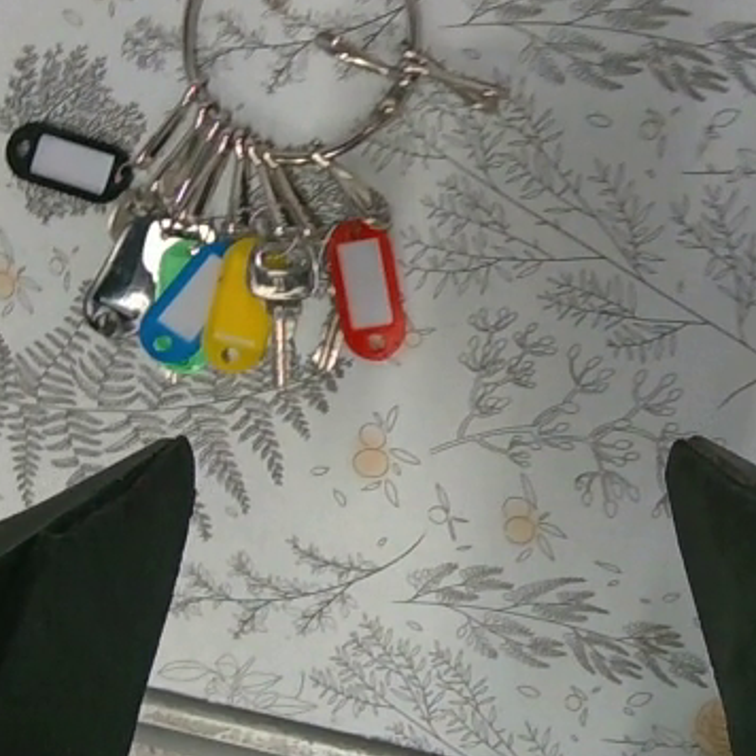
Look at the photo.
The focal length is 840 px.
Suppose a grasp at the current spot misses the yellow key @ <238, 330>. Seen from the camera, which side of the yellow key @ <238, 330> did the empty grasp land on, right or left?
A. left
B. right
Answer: B
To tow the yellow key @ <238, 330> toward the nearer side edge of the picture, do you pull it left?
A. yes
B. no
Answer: A
